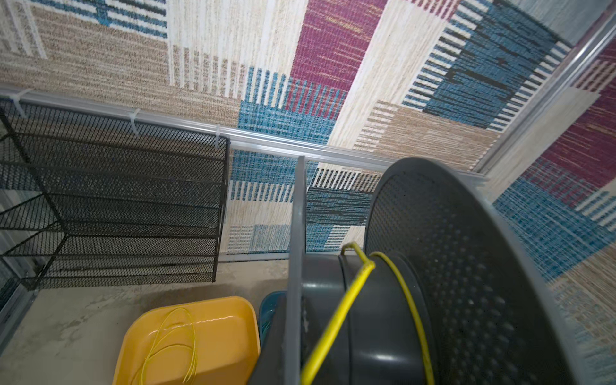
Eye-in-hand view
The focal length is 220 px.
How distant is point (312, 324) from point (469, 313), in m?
About 0.058 meters
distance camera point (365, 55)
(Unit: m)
About 0.414 meters
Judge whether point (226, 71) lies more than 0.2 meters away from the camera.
Yes
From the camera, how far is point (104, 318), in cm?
About 46.0 centimeters
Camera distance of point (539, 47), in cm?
About 49.3 centimeters
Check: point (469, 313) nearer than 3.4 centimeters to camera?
No
